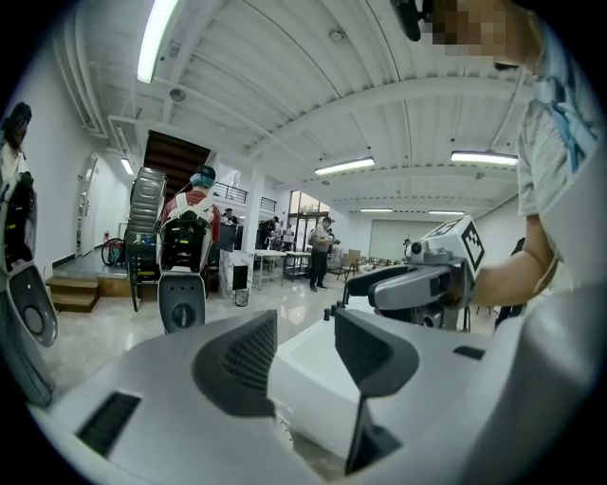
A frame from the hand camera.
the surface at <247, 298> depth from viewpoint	2.113 m
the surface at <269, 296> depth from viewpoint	2.620 m
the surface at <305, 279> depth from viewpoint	4.111 m
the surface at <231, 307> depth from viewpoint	1.935 m
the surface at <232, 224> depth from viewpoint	2.862 m
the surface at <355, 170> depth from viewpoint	3.051 m
